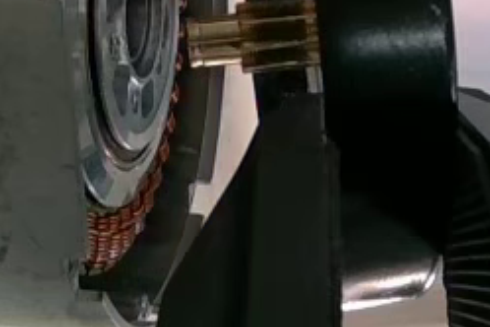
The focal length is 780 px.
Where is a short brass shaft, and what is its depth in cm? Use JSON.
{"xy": [245, 36], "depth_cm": 12.5}
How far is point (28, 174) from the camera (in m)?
0.08
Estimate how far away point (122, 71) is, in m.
0.10
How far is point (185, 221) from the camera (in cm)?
13.4
